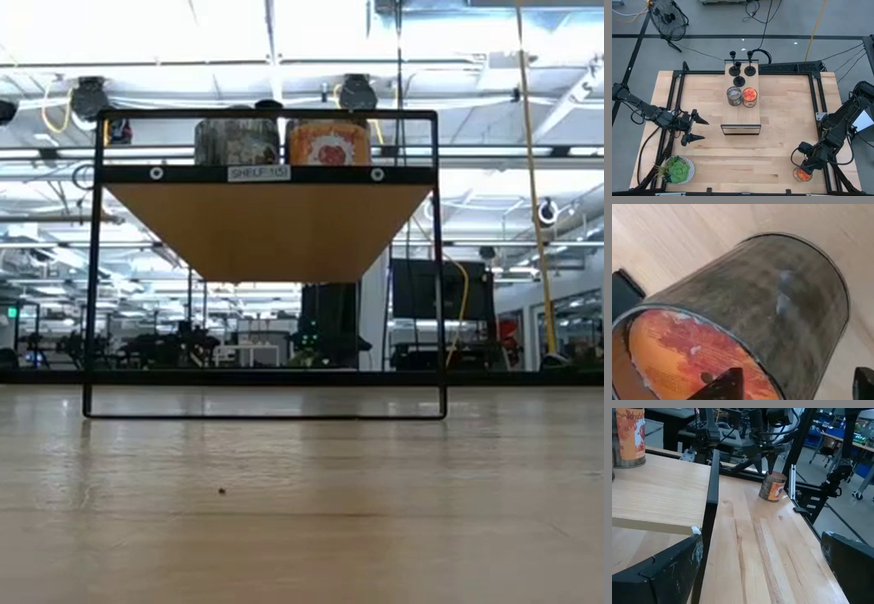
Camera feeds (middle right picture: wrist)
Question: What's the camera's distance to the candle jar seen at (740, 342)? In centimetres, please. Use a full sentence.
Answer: The camera sees the candle jar seen at (740, 342) at a depth of 10.3cm.

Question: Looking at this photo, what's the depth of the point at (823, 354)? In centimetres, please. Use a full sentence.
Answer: The range from the camera to the point at (823, 354) is 13.7cm.

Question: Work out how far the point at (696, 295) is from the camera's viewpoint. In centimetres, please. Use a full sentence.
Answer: Relative to the camera, the point at (696, 295) sits at a depth of 11.5cm.

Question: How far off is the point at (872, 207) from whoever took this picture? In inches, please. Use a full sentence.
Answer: The depth of the point at (872, 207) is 5.8in.

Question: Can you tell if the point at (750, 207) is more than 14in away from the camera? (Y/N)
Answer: N

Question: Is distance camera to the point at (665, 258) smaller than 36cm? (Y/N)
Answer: Y

